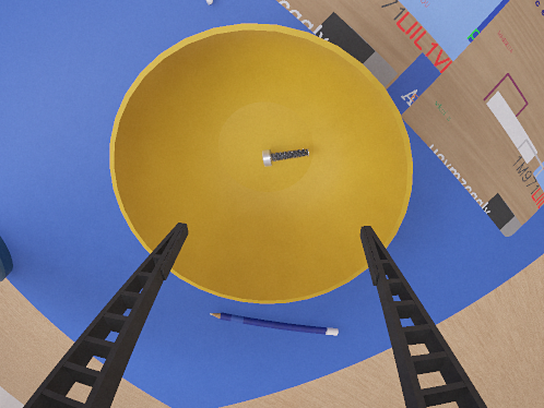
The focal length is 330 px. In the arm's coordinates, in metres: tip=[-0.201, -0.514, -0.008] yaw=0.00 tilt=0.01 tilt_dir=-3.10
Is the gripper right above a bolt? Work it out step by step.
Bolt: pixel (282, 155)
Spot straight below the gripper: (282, 154)
Offset right in the picture ≈ -0.001 m
Offset up in the picture ≈ -0.001 m
Picture right, in the arm's axes = (cos(yaw), sin(yaw)) = (cos(0.00), sin(0.00)) = (1.000, 0.000)
Picture up, in the arm's axes = (-sin(yaw), cos(yaw)) = (0.000, 1.000)
Move = offset right × picture right + offset up × picture up = -0.001 × (1.000, 0.000) + (-0.001) × (0.000, 1.000) = (-0.001, -0.001) m
Target = tip + move = (-0.201, -0.514) + (-0.001, -0.001) = (-0.202, -0.515) m
Distance to move = √((-0.001)² + (-0.001)²) = 0.001 m
Lined up (within 0.02 m)? 0.001 < 0.02, so yes
